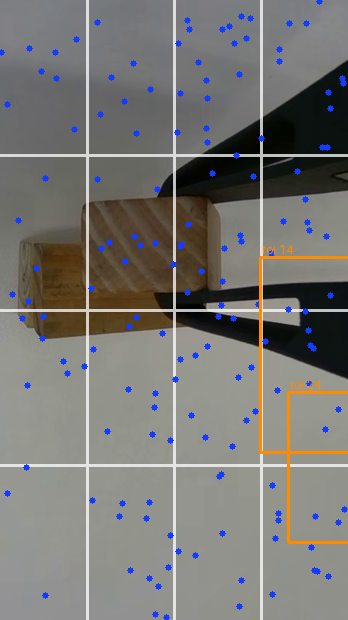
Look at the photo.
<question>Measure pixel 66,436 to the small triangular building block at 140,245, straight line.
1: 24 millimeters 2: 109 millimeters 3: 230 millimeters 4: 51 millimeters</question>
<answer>2</answer>
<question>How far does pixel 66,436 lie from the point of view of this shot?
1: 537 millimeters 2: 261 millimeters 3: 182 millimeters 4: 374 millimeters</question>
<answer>3</answer>
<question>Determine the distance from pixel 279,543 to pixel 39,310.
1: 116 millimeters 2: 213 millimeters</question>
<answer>2</answer>
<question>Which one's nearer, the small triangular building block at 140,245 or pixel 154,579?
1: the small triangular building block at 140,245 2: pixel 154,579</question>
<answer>1</answer>
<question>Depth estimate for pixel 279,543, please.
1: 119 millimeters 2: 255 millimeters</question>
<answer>2</answer>
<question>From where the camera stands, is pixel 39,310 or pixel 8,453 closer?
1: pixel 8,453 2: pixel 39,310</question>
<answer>2</answer>
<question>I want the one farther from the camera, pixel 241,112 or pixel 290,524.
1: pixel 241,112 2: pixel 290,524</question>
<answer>2</answer>
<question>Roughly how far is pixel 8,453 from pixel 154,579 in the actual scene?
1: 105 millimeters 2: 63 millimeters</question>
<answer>1</answer>
